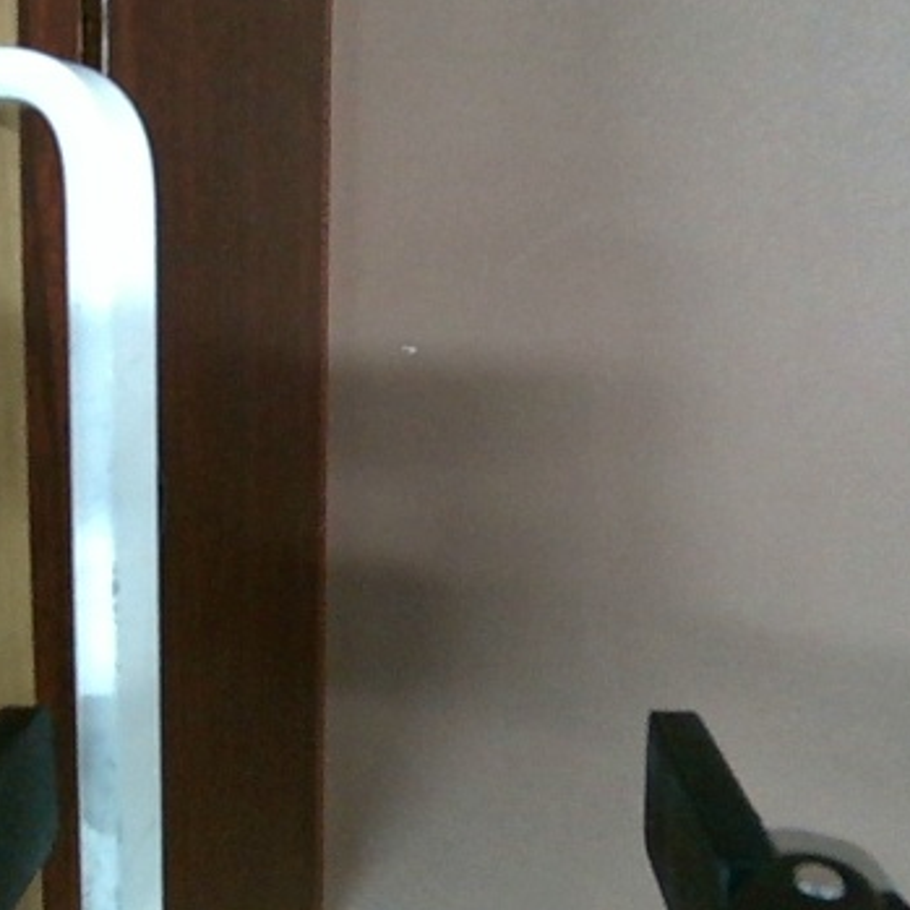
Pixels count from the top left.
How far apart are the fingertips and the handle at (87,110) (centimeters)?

10.9 cm

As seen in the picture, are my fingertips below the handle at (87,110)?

yes

